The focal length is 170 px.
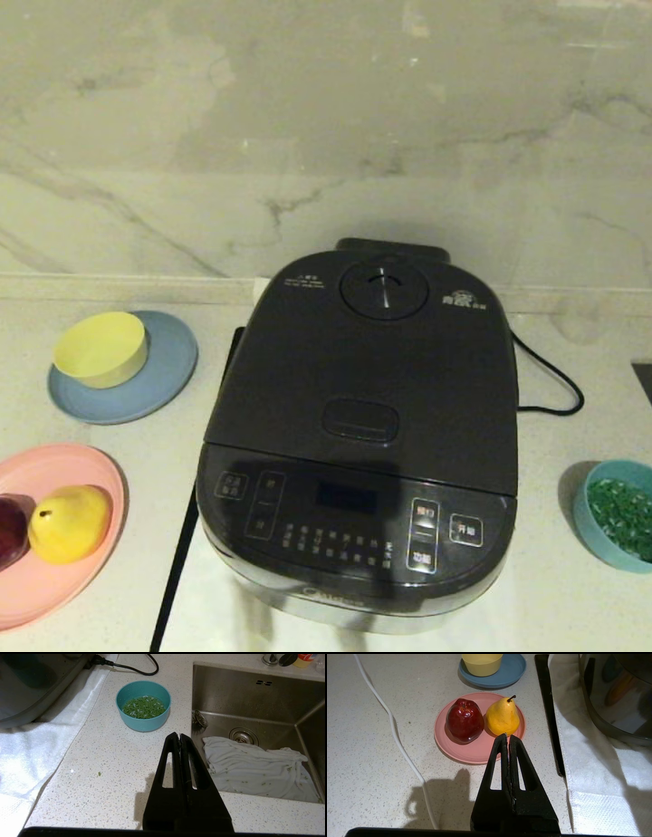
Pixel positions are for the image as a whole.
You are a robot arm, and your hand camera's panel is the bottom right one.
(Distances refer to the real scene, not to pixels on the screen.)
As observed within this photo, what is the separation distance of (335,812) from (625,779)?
19.81 inches

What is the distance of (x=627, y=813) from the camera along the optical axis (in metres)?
0.269

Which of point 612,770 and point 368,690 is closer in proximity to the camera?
point 612,770

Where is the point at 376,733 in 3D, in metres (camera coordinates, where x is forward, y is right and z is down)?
(0.354, -0.245, -0.032)

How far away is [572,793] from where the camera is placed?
288 mm

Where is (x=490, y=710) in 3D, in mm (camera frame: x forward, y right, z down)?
(321, 2, -72)

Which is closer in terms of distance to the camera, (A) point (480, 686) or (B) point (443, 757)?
(B) point (443, 757)

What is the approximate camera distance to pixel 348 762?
31.7 cm

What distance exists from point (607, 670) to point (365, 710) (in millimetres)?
508

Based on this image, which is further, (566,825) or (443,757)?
(443,757)

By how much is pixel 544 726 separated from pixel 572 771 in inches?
4.70

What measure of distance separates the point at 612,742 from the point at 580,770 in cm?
9.9

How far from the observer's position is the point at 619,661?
0.242m

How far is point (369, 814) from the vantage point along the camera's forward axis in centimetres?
26.7

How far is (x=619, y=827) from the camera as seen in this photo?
0.258 metres

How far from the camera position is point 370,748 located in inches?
13.14

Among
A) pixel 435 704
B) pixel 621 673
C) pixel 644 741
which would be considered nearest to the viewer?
pixel 621 673

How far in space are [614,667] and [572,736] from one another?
143 millimetres

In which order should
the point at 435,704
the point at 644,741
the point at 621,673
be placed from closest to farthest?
1. the point at 621,673
2. the point at 644,741
3. the point at 435,704

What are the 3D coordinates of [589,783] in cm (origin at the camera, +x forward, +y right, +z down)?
(29.7, 18.1, 6.4)

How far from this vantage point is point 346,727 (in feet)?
1.186

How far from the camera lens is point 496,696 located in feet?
1.322

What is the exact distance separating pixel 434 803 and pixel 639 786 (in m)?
0.362
